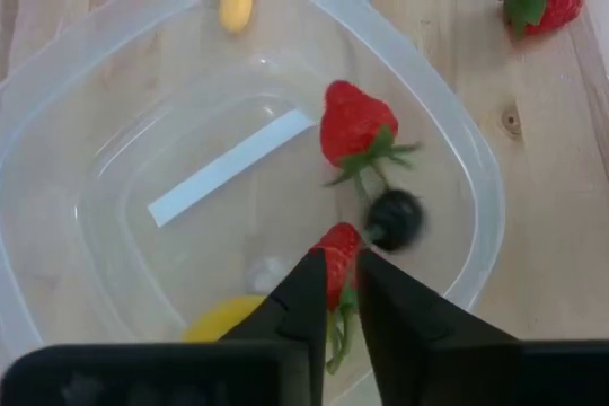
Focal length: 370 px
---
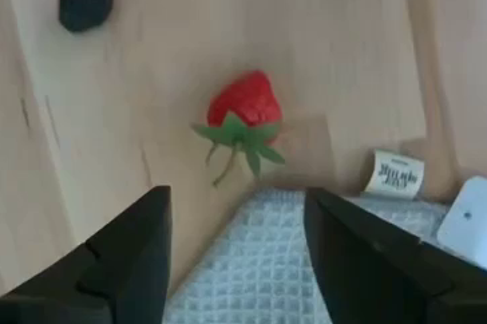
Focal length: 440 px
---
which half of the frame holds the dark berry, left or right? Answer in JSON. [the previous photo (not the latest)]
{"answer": "right"}
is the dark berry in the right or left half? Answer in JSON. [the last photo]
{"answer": "left"}
